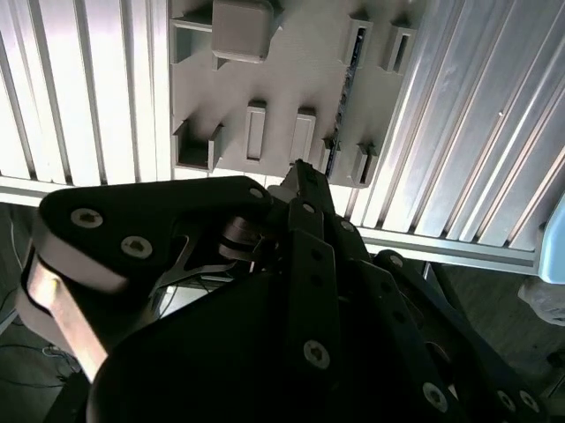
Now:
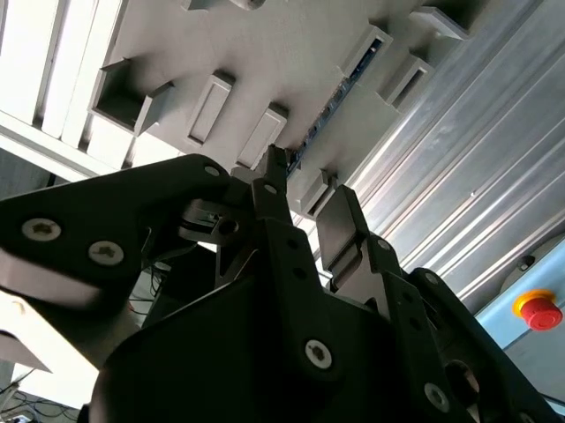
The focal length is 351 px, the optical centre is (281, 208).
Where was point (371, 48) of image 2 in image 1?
[358, 37]
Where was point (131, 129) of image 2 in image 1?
[207, 168]
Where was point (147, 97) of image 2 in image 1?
[210, 141]
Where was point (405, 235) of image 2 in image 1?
[452, 173]
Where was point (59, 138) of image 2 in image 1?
hidden
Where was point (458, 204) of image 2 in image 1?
[491, 127]
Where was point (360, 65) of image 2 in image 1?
[355, 53]
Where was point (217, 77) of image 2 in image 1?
[252, 107]
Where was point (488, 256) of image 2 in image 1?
[541, 163]
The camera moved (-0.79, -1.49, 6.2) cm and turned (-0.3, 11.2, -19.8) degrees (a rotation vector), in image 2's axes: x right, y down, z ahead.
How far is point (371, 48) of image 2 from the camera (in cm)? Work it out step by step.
Match in image 1: (358, 37)
Lens distortion: small
Without the rotation = (358, 37) rotated by (0.3, -11.2, 19.8) degrees = (341, 65)
Parallax in x = 341 - 371 = -30 px
Pixels from centre = 341 - 281 = 60 px
Depth = (focal length × move right - pixels from centre × move ahead) / parallax = (351 × (-0.79) - 60 × 6.2) / (-30) = (-277.29 - 372) / (-30) = -649.29 / (-30) = 21.6 cm
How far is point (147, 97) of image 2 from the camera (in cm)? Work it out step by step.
Match in image 1: (210, 141)
Lens distortion: small
Without the rotation = (210, 141) rotated by (0.3, -11.2, 19.8) degrees = (166, 102)
Parallax in x = 166 - 147 = 19 px
Pixels from centre = 166 - 281 = -115 px
Depth = (focal length × move right - pixels from centre × move ahead) / parallax = (351 × (-0.79) - (-115) × 6.2) / 19 = (-277.29 - (-713)) / 19 = 435.71 / 19 = 22.9 cm
